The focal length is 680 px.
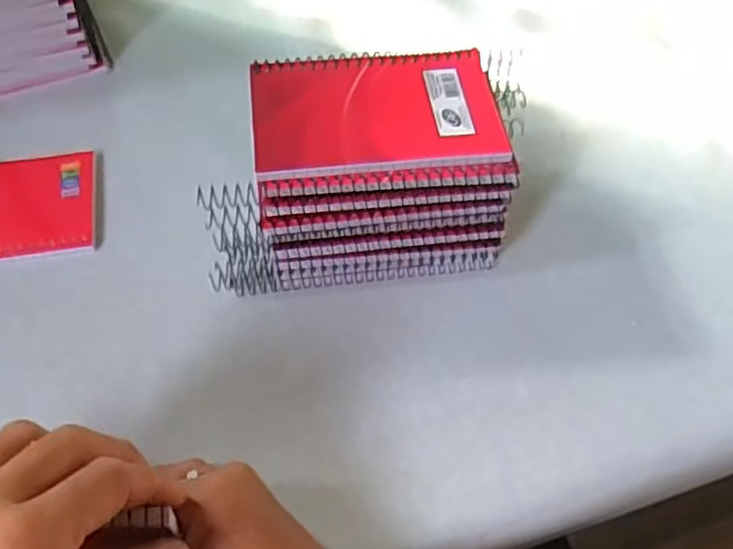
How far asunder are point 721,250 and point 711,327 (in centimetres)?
5.8

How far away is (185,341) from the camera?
377 millimetres

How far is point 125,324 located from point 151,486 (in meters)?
0.156

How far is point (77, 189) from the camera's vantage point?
426mm

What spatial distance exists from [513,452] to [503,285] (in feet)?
0.334

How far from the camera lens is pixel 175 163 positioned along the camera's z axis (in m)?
0.444

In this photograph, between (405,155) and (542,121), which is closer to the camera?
(405,155)

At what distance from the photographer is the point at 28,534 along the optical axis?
0.197 m

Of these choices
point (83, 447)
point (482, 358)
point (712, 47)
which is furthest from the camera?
point (712, 47)

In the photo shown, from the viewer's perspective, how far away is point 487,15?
0.535 metres

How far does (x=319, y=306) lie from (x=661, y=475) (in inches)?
7.82

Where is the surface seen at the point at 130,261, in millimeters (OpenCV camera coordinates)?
(-144, -8, 403)

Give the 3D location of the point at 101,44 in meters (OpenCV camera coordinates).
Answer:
(-0.201, -0.175, 0.496)

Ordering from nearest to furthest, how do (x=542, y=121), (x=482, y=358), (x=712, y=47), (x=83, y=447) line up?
(x=83, y=447) → (x=482, y=358) → (x=542, y=121) → (x=712, y=47)

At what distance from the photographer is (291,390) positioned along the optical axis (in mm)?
366

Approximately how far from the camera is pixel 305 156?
336mm

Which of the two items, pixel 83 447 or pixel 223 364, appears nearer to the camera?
pixel 83 447

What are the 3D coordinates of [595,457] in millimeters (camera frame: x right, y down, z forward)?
(117, 94, 358)

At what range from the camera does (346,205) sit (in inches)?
13.56

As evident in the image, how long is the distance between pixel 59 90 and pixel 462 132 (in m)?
0.307

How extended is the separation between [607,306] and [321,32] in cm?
29.5

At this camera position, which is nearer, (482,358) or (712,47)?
(482,358)

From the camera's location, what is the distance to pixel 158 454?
1.111 feet
